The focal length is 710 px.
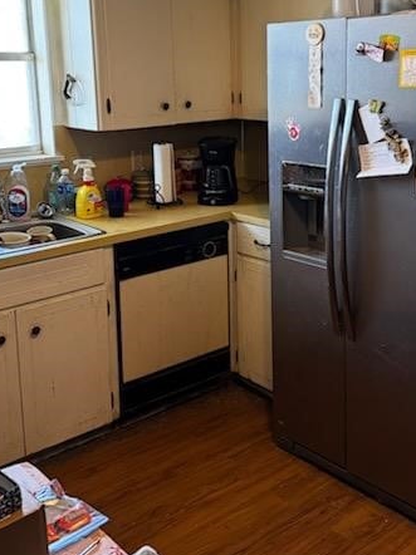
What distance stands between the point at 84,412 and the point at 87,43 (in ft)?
5.29

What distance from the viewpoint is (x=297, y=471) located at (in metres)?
2.88

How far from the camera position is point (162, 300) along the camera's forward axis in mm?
3197

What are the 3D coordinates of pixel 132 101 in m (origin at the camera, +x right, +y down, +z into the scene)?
(-0.35, -0.83, 3.25)

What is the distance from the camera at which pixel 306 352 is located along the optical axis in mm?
2765

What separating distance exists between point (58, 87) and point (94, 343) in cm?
122

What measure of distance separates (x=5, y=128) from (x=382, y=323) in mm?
1950

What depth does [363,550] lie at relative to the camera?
2.45 meters

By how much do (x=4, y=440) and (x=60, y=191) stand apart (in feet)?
3.68

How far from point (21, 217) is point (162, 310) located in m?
0.75

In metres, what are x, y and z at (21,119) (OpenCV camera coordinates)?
(-0.88, -0.75, 3.32)

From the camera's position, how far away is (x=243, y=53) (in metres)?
3.55

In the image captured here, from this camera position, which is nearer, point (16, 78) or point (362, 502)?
point (362, 502)

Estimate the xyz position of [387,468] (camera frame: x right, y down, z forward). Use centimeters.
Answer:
(64, 68, 259)

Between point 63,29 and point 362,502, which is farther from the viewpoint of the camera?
point 63,29

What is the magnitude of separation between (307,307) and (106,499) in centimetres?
104

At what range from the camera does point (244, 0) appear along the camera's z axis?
3.47m

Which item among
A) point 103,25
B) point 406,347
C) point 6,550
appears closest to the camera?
point 6,550

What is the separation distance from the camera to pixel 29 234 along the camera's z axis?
10.1 feet

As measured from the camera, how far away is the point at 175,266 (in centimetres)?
319

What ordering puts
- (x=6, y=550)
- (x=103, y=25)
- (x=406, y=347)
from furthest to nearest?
1. (x=103, y=25)
2. (x=406, y=347)
3. (x=6, y=550)

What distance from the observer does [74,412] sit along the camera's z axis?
304cm
